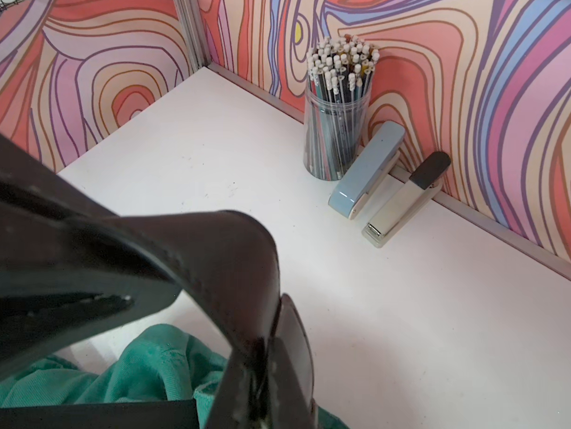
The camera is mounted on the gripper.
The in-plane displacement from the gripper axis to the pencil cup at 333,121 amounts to 8.9 cm to the right and 3.5 cm down.
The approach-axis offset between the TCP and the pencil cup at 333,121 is 34.3 cm.
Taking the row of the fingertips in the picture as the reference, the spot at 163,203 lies above it.
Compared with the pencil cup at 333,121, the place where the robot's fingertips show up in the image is lower.
